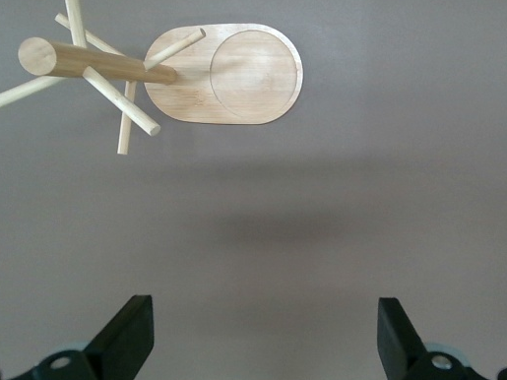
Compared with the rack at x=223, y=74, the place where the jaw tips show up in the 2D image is lower.
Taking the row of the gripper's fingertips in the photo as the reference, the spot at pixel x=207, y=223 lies above it.
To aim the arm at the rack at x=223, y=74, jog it 8.4 cm to the left and 14.6 cm up.
